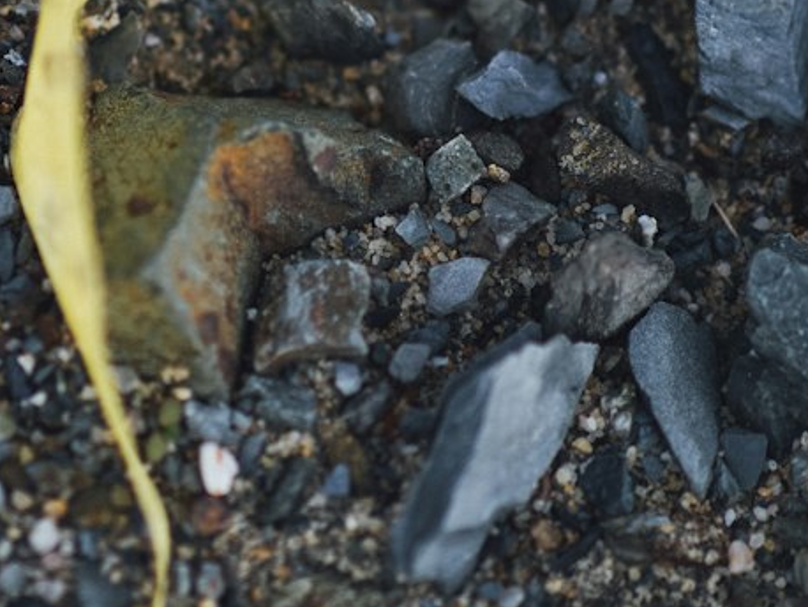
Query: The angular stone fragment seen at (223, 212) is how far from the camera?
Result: About 381 millimeters
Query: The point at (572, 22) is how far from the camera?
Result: About 419 millimeters
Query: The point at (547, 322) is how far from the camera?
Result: About 386 millimeters
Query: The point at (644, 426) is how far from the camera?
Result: About 381 millimeters
